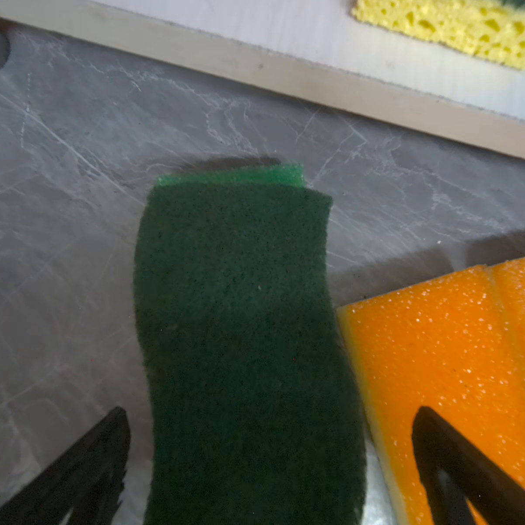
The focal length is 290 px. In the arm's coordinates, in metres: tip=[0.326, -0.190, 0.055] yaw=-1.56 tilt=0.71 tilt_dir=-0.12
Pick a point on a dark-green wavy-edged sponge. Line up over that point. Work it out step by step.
Dark-green wavy-edged sponge: at (240, 340)
Going straight down, the gripper lands at: (270, 427)
Gap right in the picture ~ -0.010 m
Gap up in the picture ~ 0.026 m
Picture right, in the arm's axes = (cos(yaw), sin(yaw)) = (cos(-1.56), sin(-1.56)) = (0.011, -1.000)
Picture up, in the arm's axes = (-sin(yaw), cos(yaw)) = (1.000, 0.011)
Move = gap right * picture right + gap up * picture up = -0.010 * (0.011, -1.000) + 0.026 * (1.000, 0.011) = (0.026, 0.010) m
New position = tip + move = (0.326, -0.190) + (0.026, 0.010) = (0.352, -0.180) m
Distance to move = sqrt(0.026**2 + 0.010**2) = 0.028 m
Lined up already (within 0.02 m)? 0.028 >= 0.02, so no
